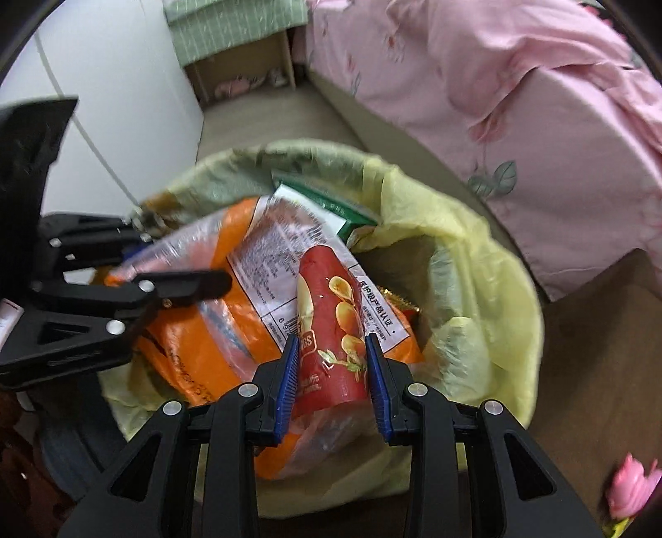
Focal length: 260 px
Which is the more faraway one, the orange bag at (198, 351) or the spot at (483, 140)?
the spot at (483, 140)
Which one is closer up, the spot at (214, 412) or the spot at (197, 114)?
the spot at (214, 412)
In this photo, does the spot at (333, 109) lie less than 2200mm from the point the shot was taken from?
yep
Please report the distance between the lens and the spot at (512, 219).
314mm
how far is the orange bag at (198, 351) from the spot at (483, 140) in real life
437mm
